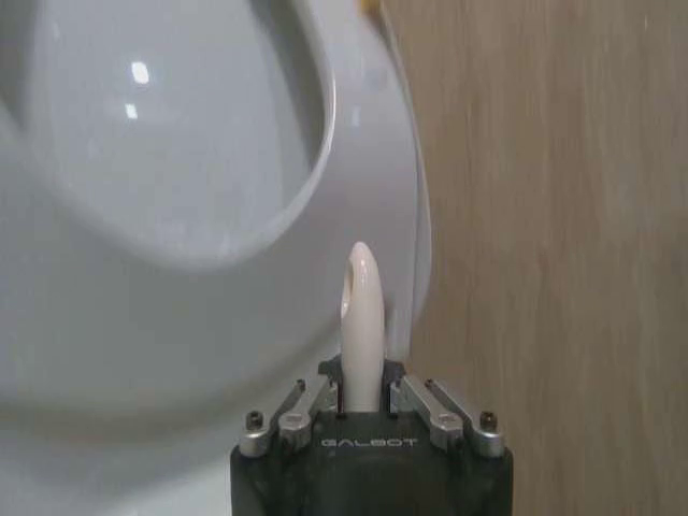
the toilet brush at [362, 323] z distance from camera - 0.178 metres
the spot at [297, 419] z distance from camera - 0.129 metres
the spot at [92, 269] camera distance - 0.169 metres
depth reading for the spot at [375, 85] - 0.286 metres
